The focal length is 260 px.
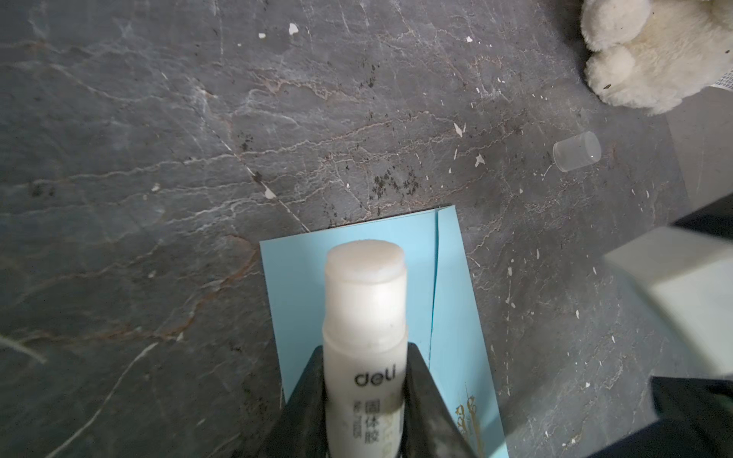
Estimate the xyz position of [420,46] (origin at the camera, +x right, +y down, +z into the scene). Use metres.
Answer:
(0.035, -0.103, 0.165)

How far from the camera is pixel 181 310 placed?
8.7 centimetres

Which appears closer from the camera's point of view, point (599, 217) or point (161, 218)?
point (161, 218)

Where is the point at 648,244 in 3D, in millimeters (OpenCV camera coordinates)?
(92, 9, 84)

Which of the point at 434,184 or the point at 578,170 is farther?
the point at 578,170

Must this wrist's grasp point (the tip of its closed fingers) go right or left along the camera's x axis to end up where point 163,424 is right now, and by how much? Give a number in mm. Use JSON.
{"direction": "left", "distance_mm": 63}

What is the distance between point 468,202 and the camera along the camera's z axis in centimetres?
16.3

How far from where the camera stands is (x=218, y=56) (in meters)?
0.106

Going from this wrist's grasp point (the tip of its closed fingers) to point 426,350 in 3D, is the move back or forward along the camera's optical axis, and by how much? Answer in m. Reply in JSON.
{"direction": "forward", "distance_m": 0.034}

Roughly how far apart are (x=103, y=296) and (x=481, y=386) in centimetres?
17.1

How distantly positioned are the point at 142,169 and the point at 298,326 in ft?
0.251

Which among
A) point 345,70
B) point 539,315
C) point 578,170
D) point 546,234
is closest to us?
point 345,70

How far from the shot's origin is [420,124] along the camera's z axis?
0.505 ft

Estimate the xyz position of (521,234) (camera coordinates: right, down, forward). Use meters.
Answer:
(0.111, 0.012, 0.184)

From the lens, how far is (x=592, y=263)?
0.741ft

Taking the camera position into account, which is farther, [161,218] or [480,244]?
[480,244]

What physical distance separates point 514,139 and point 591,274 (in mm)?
133

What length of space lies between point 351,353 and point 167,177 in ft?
0.280

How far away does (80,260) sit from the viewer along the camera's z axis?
7.8 centimetres

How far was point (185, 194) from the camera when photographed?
0.305ft

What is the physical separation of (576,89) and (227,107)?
335mm

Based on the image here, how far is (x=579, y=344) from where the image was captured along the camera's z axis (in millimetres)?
195

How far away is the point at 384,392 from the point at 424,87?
155mm

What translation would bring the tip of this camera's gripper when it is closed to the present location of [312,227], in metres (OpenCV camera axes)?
(-0.023, -0.047, 0.019)

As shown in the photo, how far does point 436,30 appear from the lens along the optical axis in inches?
6.93

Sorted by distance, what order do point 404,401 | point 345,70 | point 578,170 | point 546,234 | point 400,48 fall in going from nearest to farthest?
1. point 404,401
2. point 345,70
3. point 400,48
4. point 546,234
5. point 578,170

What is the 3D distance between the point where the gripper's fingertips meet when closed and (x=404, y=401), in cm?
2.3
